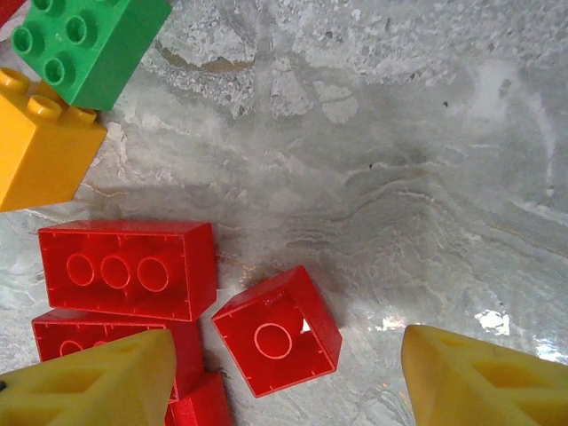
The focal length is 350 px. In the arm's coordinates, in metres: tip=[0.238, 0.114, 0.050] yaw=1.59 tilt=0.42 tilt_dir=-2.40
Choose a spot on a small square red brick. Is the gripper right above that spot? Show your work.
Small square red brick: at (277, 333)
Going straight down, the gripper lands at: (307, 312)
Offset right in the picture ≈ -0.009 m
Offset up in the picture ≈ -0.007 m
Picture right, in the arm's axes = (cos(yaw), sin(yaw)) = (cos(1.59), sin(1.59)) = (-0.019, 1.000)
Picture up, in the arm's axes = (-sin(yaw), cos(yaw)) = (-1.000, -0.019)
Move = offset right · picture right + offset up · picture up = -0.009 · (-0.019, 1.000) + (-0.007) · (-1.000, -0.019) = (0.007, -0.009) m
Target = tip + move = (0.238, 0.114) + (0.007, -0.009) = (0.245, 0.105) m
Distance to move = √(0.007² + (-0.009)²) = 0.011 m
Lined up (within 0.02 m)? 0.011 < 0.02, so yes
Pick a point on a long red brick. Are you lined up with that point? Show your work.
Long red brick: at (129, 268)
Going straight down, the gripper lands at: (307, 312)
Offset right in the picture ≈ -0.063 m
Offset up in the picture ≈ 0.012 m
Picture right, in the arm's axes = (cos(yaw), sin(yaw)) = (cos(1.59), sin(1.59)) = (-0.019, 1.000)
Picture up, in the arm's axes = (-sin(yaw), cos(yaw)) = (-1.000, -0.019)
Move = offset right · picture right + offset up · picture up = -0.063 · (-0.019, 1.000) + 0.012 · (-1.000, -0.019) = (-0.011, -0.063) m
Target = tip + move = (0.238, 0.114) + (-0.011, -0.063) = (0.227, 0.051) m
Distance to move = √((-0.011)² + (-0.063)²) = 0.064 m
Lined up (within 0.02 m)? 0.064 ≥ 0.02, so no
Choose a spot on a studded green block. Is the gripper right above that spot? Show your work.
Studded green block: at (83, 44)
Going straight down, the gripper lands at: (307, 312)
Offset right in the picture ≈ -0.071 m
Offset up in the picture ≈ 0.088 m
Picture right, in the arm's axes = (cos(yaw), sin(yaw)) = (cos(1.59), sin(1.59)) = (-0.019, 1.000)
Picture up, in the arm's axes = (-sin(yaw), cos(yaw)) = (-1.000, -0.019)
Move = offset right · picture right + offset up · picture up = -0.071 · (-0.019, 1.000) + 0.088 · (-1.000, -0.019) = (-0.087, -0.073) m
Target = tip + move = (0.238, 0.114) + (-0.087, -0.073) = (0.151, 0.041) m
Distance to move = √((-0.087)² + (-0.073)²) = 0.114 m
Lined up (within 0.02 m)? 0.114 ≥ 0.02, so no
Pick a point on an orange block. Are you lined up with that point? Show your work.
Orange block: at (40, 151)
Going straight down, the gripper lands at: (307, 312)
Offset right in the picture ≈ -0.091 m
Offset up in the picture ≈ 0.055 m
Picture right, in the arm's axes = (cos(yaw), sin(yaw)) = (cos(1.59), sin(1.59)) = (-0.019, 1.000)
Picture up, in the arm's axes = (-sin(yaw), cos(yaw)) = (-1.000, -0.019)
Move = offset right · picture right + offset up · picture up = -0.091 · (-0.019, 1.000) + 0.055 · (-1.000, -0.019) = (-0.053, -0.092) m
Target = tip + move = (0.238, 0.114) + (-0.053, -0.092) = (0.185, 0.022) m
Distance to move = √((-0.053)² + (-0.092)²) = 0.106 m
Lined up (within 0.02 m)? 0.106 ≥ 0.02, so no
